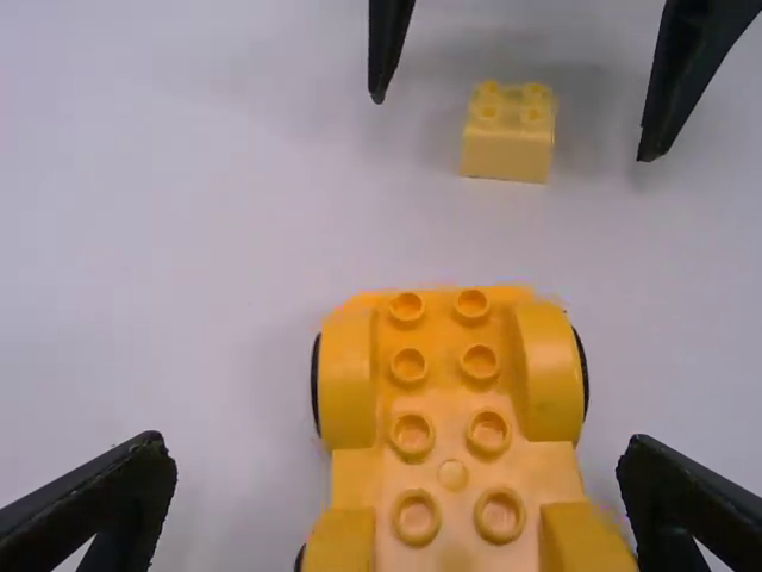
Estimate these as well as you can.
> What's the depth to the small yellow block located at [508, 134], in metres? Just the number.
0.163
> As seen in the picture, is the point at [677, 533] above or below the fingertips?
below
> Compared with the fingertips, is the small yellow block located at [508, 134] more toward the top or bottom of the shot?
top
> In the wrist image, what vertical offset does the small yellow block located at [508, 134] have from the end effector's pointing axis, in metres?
0.050 up
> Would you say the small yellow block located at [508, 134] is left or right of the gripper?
right
